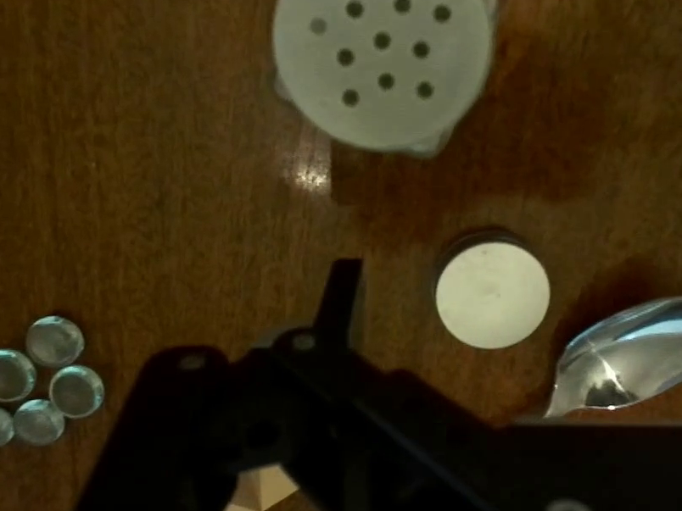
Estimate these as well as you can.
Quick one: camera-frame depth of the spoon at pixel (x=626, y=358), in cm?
Approx. 22.6 centimetres

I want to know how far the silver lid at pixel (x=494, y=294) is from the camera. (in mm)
Approx. 225 millimetres

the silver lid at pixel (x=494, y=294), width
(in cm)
Approx. 4.2 centimetres

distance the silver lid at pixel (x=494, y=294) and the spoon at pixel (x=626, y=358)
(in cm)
Approx. 5.3 centimetres

